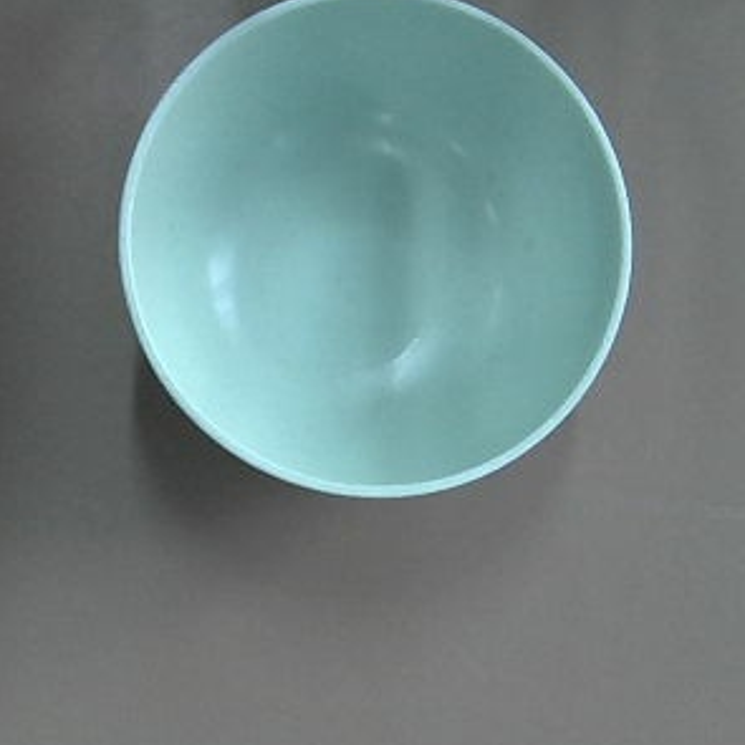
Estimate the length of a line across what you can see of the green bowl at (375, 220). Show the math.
Real size ≈ 13.4 cm
Edge pixels: (122, 241), (630, 241)
Apparent size = 630 − 122 = 508 px
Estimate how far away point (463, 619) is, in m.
0.361
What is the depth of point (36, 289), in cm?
35.8
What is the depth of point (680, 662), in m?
0.364
